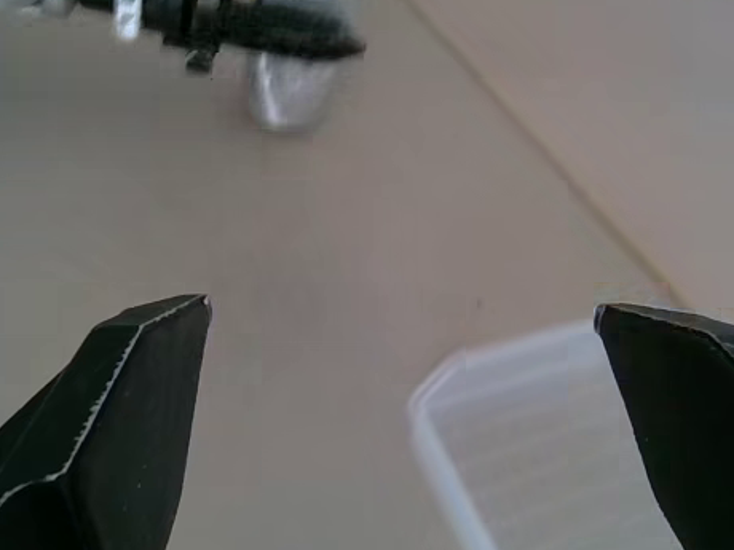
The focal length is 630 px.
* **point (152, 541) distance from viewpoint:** 76 mm
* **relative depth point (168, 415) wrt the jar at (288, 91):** -248 mm
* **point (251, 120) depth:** 373 mm
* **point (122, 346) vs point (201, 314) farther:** Point (201, 314)
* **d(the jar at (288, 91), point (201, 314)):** 253 mm
